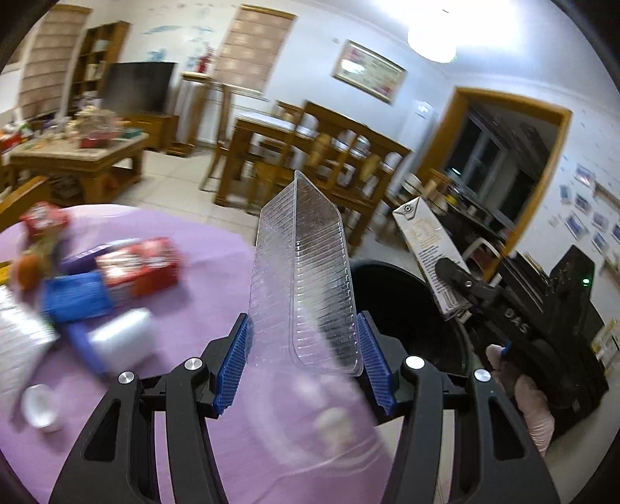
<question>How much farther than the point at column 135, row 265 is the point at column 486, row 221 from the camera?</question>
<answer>~3.43 meters</answer>
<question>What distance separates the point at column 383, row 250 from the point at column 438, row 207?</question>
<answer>~0.88 meters</answer>
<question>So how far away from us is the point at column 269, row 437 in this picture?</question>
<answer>~0.15 meters</answer>
